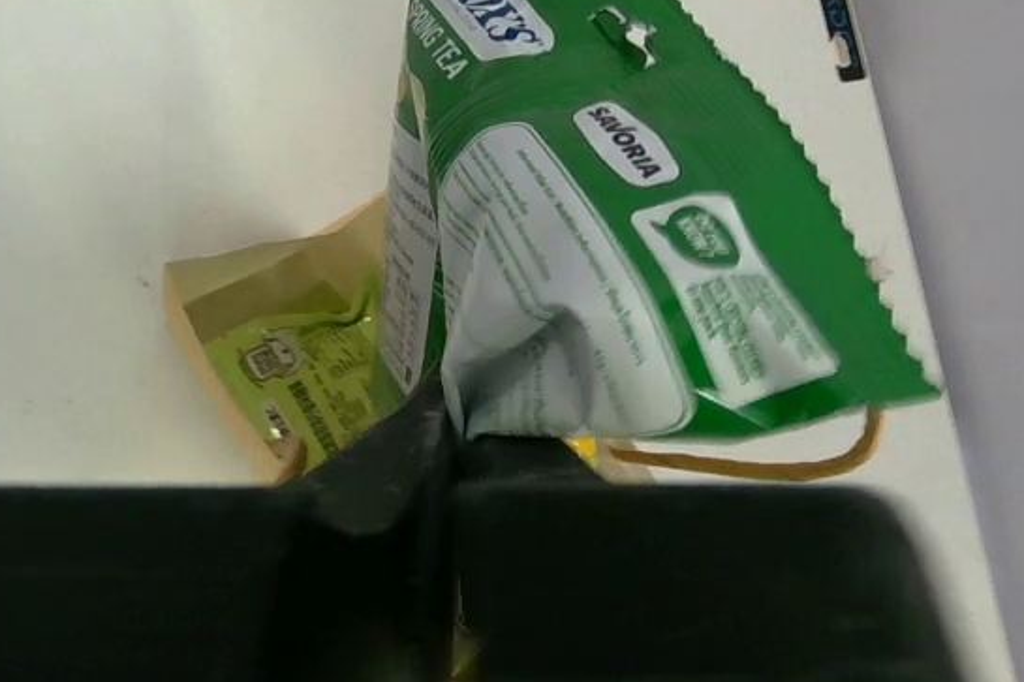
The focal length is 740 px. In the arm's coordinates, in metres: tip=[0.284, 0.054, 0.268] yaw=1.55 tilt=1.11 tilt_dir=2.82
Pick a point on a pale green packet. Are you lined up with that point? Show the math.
Pale green packet: at (295, 369)
Spot straight below the gripper: (477, 370)
Gap right in the picture: about 0.015 m (as if seen from straight overhead; perspective puts the point's pixel left of the landing spot)
Gap up in the picture: about 0.006 m
Picture right, in the arm's axes = (cos(yaw), sin(yaw)) = (cos(1.55), sin(1.55)) = (0.021, 1.000)
Picture up, in the arm's axes = (-sin(yaw), cos(yaw)) = (-1.000, 0.021)
Move = gap right * picture right + gap up * picture up = 0.015 * (0.021, 1.000) + 0.006 * (-1.000, 0.021) = (-0.006, 0.015) m
New position = tip + move = (0.284, 0.054) + (-0.006, 0.015) = (0.278, 0.069) m
Distance to move = sqrt((-0.006)^2 + 0.015^2) = 0.016 m
Lined up (within 0.02 m)? 0.016 < 0.02, so yes
